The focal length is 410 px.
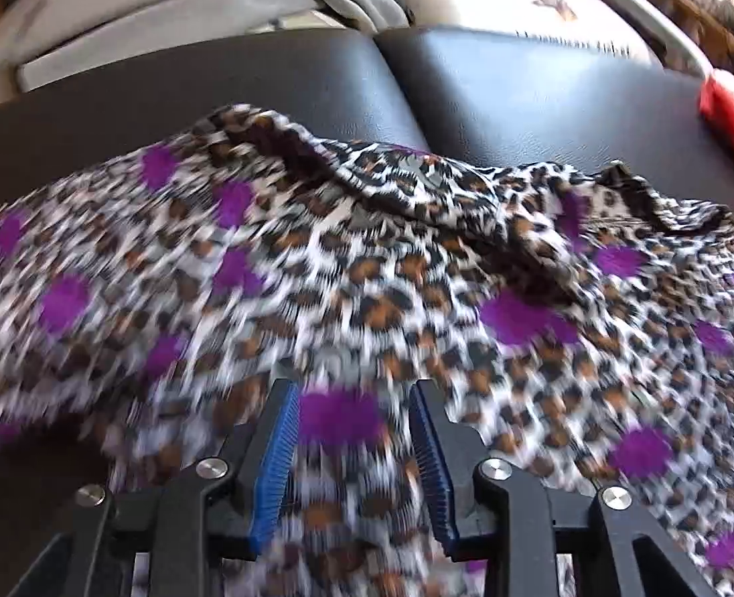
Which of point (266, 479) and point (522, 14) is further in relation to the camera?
point (522, 14)

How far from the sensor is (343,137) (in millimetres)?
241

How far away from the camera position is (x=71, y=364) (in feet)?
0.483

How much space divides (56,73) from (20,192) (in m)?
0.286

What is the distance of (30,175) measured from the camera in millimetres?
210

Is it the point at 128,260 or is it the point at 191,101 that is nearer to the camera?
the point at 128,260

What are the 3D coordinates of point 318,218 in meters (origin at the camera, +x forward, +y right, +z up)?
(0.193, -0.023, 0.038)

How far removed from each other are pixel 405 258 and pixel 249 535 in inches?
5.48

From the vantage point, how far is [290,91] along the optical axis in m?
0.258

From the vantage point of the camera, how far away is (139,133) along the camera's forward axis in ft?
0.762

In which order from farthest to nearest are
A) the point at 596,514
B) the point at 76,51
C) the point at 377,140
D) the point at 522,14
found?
the point at 522,14 > the point at 76,51 > the point at 377,140 > the point at 596,514

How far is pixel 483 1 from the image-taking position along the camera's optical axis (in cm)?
55.8

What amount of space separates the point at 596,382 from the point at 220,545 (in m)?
0.169

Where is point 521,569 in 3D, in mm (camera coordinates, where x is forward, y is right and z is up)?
(54, 25, -44)

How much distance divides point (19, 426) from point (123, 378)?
0.068 meters

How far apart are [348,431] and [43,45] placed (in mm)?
608

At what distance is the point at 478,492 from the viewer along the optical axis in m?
0.082

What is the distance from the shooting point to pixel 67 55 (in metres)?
0.349

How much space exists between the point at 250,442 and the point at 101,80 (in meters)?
0.335

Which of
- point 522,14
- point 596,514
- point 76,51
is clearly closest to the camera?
point 596,514

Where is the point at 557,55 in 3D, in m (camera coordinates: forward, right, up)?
(0.336, 0.199, 0.245)

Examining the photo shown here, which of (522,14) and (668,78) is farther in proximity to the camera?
(522,14)

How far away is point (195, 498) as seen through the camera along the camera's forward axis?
6.9 cm
